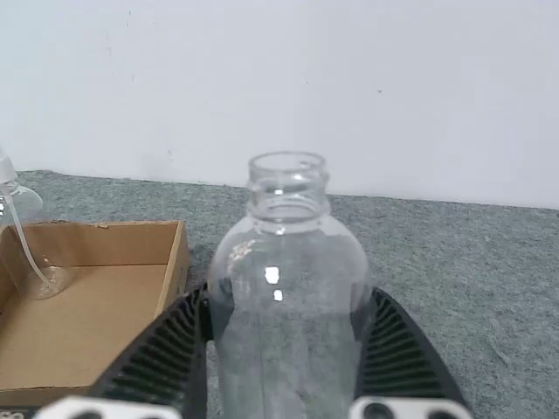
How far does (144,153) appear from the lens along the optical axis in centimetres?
49.2

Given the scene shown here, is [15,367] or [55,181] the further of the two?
[55,181]

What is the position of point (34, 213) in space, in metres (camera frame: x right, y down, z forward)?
(-0.203, 0.003, 0.316)

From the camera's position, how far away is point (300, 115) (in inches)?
17.80

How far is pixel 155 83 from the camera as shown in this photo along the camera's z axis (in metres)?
0.443

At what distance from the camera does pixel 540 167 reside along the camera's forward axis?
46.3cm

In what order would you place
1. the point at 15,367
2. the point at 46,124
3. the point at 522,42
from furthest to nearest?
the point at 46,124 → the point at 522,42 → the point at 15,367

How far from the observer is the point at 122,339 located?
1.023ft

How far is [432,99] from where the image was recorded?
1.412ft

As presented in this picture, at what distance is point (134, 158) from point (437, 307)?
1.273 feet

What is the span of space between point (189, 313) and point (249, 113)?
37.5cm

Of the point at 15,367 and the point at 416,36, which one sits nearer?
the point at 15,367

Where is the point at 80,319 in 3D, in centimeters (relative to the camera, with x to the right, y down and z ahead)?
(-17.1, 9.0, 32.6)

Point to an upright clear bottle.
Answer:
(287, 253)

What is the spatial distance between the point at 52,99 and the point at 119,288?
0.258m

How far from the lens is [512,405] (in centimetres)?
28.2

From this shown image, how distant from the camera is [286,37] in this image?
1.336ft

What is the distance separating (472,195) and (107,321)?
426mm
